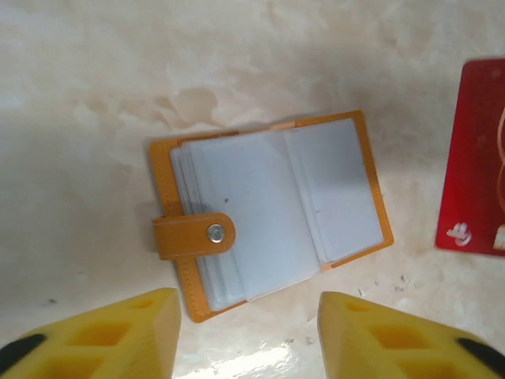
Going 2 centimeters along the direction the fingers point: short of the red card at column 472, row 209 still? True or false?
True.
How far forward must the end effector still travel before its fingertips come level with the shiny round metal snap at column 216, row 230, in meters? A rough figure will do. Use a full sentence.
The forward offset of the shiny round metal snap at column 216, row 230 from the gripper's fingertips along the tool axis is 0.07 meters.
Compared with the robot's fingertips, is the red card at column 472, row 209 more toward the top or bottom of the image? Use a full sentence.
The red card at column 472, row 209 is nearer the top of the image than the robot's fingertips.
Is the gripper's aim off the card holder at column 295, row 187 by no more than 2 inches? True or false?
True.
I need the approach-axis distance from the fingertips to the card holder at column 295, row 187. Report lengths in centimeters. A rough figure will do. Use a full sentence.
The forward offset of the card holder at column 295, row 187 from the gripper's fingertips along the tool axis is 12 centimeters.
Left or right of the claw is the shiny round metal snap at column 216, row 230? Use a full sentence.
From the hand's current position, the shiny round metal snap at column 216, row 230 is to the left.
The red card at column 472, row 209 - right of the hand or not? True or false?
True.
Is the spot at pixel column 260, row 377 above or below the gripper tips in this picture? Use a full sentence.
In the picture, the spot at pixel column 260, row 377 is below the gripper tips.
